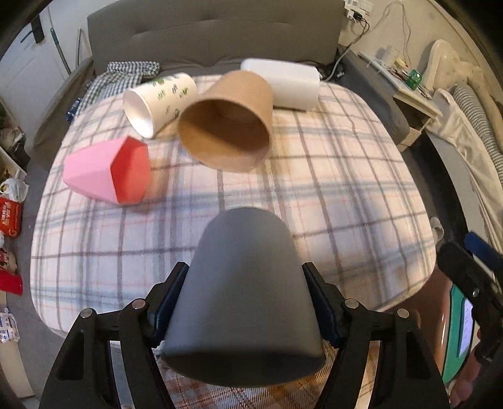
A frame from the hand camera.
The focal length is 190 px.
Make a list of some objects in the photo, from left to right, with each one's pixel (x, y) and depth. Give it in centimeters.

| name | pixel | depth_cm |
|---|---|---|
| checkered cloth | [118, 76] | 51.5 |
| white patterned paper cup | [148, 107] | 16.2 |
| brown paper cup | [228, 127] | 21.7 |
| white plastic container | [294, 86] | 19.8 |
| checkered cloth | [351, 207] | 19.2 |

